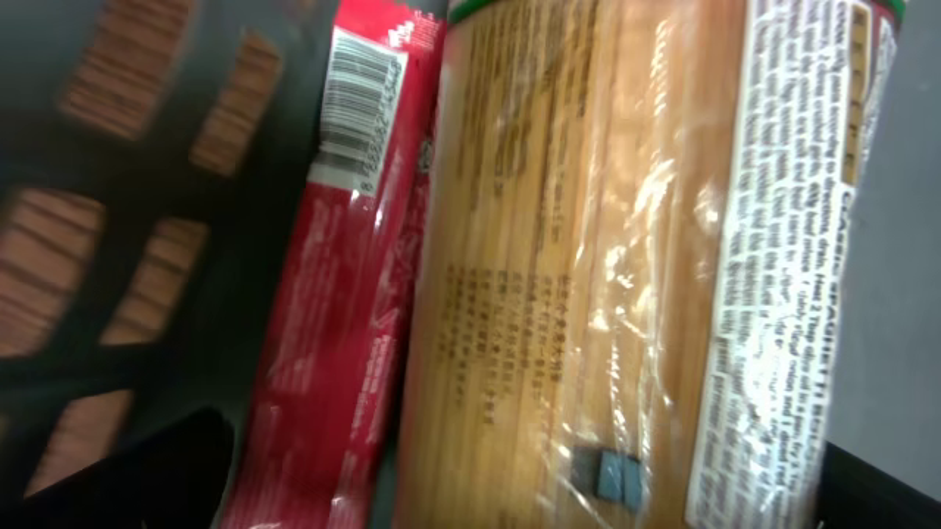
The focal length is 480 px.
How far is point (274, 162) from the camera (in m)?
0.10
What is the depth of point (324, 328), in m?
0.09
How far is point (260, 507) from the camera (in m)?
0.08
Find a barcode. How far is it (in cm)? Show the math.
Location: (368, 66)
Edge pixels: (346, 187), (370, 42)
Size in pixels = sqrt((370 - 346)**2 + (187 - 42)**2) = 147 px
Physical size ~ 2.7 cm
Distance from the camera = focal length * physical size / size in pixels = 480 * 2.7 / 147 = 8.8 cm
